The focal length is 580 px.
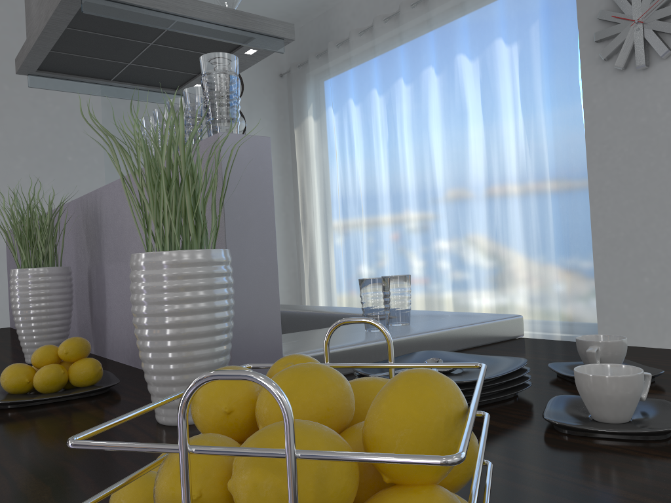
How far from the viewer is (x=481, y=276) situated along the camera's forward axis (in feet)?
13.8

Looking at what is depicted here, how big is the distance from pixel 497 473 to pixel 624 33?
3317 mm

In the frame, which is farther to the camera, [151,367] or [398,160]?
[398,160]

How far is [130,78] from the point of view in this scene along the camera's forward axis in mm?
2889

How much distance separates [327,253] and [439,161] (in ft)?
5.31

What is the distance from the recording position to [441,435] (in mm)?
280

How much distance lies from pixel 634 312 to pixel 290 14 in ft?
13.6

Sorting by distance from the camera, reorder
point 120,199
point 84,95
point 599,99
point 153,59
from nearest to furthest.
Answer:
point 120,199 → point 153,59 → point 599,99 → point 84,95

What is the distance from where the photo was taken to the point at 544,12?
147 inches

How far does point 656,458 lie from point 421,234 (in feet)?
13.3

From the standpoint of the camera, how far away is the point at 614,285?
11.0 feet

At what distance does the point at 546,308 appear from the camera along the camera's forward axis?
381cm

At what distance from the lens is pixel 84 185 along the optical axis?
408cm

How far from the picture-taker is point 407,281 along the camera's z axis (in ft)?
4.52

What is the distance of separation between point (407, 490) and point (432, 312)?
1410 millimetres

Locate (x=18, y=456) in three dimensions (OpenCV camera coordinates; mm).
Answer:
(-393, 254, 720)

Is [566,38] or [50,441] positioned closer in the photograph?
[50,441]

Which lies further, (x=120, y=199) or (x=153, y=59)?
(x=153, y=59)

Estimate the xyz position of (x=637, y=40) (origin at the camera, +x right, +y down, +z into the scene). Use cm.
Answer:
(164, -115, 315)

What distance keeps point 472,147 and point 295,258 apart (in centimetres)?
255

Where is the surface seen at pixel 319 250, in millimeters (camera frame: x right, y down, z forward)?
(-160, -10, 5779)

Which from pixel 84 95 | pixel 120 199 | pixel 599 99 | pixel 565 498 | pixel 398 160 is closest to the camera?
pixel 565 498

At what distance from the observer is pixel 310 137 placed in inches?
229
